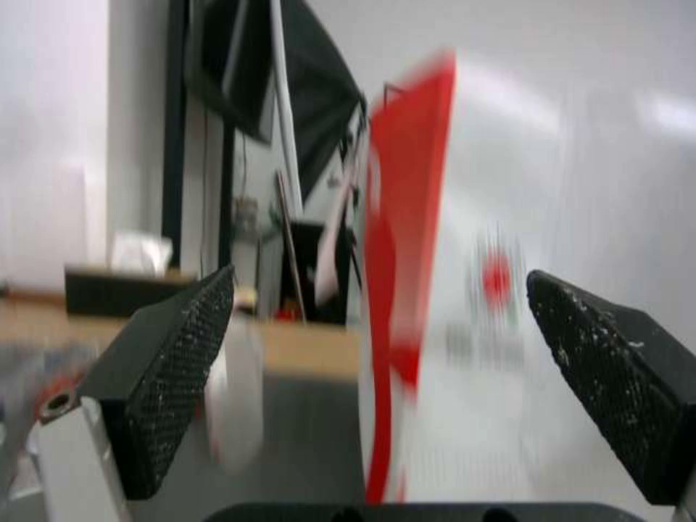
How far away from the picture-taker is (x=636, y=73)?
2.505 metres

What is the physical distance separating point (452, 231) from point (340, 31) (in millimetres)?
2685

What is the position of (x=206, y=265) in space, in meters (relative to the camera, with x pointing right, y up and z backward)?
(-0.549, -0.008, -1.346)

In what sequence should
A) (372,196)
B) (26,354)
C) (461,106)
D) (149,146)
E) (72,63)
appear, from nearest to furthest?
(461,106) < (372,196) < (26,354) < (72,63) < (149,146)

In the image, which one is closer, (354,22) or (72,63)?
(72,63)

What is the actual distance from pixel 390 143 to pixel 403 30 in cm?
263.8

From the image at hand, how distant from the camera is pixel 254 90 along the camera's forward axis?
1.203 meters

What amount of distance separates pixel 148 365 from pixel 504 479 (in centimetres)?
22.4

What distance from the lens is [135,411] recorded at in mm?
69

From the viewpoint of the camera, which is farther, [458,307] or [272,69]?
[272,69]

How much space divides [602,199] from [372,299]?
0.159 m

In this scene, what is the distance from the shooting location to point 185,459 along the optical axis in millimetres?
390

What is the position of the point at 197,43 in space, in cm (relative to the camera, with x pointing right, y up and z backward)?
(-39.2, 42.5, -90.2)

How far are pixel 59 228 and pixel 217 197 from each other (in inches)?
25.40

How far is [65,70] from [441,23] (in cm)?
241.3

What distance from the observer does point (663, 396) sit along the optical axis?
72mm

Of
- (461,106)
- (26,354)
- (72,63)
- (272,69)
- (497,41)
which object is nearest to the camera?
(461,106)

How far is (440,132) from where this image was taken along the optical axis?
198mm

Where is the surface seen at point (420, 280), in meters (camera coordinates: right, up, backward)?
(0.043, -0.008, -0.210)

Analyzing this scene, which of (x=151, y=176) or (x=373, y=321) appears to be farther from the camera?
(x=151, y=176)

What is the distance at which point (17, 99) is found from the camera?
29.66 inches

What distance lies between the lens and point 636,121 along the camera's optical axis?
198 millimetres

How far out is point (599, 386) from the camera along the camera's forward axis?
0.089m
